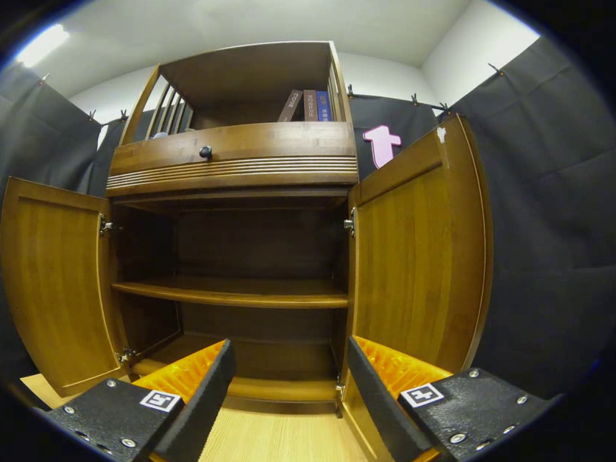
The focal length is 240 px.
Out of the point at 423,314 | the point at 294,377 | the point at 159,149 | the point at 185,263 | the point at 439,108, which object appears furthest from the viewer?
the point at 439,108

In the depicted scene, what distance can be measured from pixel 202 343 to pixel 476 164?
96.0 cm

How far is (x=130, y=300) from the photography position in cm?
50.1

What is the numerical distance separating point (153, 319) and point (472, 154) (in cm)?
89.1

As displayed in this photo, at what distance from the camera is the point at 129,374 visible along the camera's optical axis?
0.403 m

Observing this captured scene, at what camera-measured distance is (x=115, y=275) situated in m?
0.445

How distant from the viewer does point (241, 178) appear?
41.4 cm

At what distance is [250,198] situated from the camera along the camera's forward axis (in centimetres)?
46.4

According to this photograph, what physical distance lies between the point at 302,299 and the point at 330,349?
0.489 metres

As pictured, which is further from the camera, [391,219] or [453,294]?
[391,219]

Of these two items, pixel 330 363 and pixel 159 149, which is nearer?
pixel 159 149

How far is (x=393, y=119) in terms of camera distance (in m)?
1.089

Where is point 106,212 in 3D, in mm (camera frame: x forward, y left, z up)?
(408, 478, 52)

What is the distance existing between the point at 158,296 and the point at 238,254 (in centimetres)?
40.2

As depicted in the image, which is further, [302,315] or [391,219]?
[302,315]

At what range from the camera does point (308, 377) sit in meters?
0.587

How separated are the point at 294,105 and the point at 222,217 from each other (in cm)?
52.4

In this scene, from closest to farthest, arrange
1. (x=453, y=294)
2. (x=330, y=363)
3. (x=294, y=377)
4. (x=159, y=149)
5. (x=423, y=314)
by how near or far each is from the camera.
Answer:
(x=453, y=294) < (x=423, y=314) < (x=159, y=149) < (x=294, y=377) < (x=330, y=363)

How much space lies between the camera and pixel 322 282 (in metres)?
0.684

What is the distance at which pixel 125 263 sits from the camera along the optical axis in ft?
1.610

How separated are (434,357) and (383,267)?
0.164 meters

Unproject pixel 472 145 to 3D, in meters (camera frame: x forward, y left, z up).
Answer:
(0.137, -0.128, 0.074)

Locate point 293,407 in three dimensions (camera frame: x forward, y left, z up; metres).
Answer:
(0.503, 0.027, -0.583)
